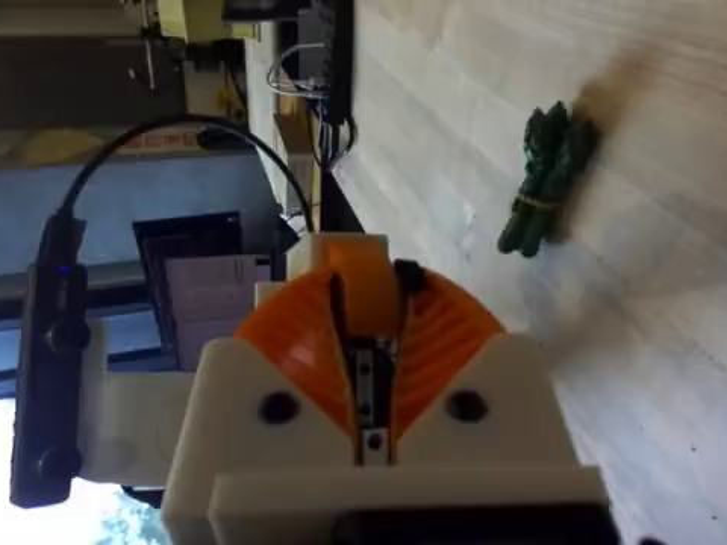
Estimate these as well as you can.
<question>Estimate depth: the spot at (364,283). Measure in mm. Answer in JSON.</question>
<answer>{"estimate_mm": 161}</answer>
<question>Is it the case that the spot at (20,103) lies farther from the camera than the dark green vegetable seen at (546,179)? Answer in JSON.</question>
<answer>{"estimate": true}</answer>
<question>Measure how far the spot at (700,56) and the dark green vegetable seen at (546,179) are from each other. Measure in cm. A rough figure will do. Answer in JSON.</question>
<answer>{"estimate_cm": 10}</answer>
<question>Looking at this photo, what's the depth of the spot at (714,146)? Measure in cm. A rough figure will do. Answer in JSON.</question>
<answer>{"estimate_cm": 23}</answer>
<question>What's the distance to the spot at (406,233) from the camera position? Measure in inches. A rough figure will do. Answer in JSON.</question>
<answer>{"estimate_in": 23}</answer>
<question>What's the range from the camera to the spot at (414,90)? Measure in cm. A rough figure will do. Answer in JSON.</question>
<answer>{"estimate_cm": 53}</answer>
